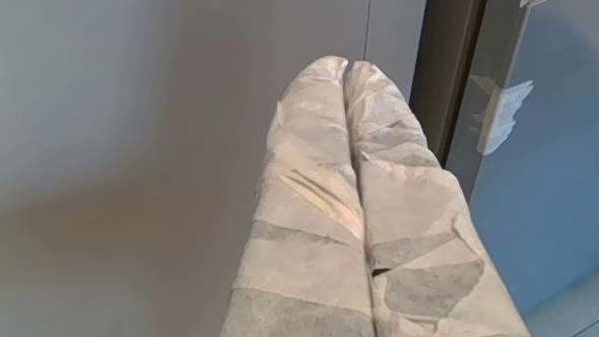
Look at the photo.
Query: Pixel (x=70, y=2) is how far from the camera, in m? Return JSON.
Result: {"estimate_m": 0.421}
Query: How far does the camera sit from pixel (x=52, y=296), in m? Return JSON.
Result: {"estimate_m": 0.607}
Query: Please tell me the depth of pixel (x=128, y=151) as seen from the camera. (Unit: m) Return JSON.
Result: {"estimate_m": 0.540}
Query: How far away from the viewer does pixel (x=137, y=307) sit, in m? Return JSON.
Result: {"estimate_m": 0.699}
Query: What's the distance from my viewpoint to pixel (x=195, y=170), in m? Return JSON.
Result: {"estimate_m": 0.602}
